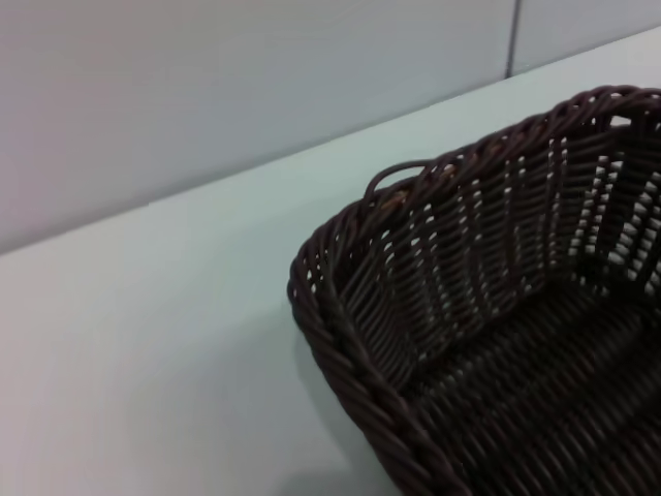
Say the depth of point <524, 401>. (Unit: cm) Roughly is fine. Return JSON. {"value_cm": 33}
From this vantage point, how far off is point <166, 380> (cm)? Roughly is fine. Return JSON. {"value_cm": 35}
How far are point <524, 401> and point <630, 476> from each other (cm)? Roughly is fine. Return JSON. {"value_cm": 6}
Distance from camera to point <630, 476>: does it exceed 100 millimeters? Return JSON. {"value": true}
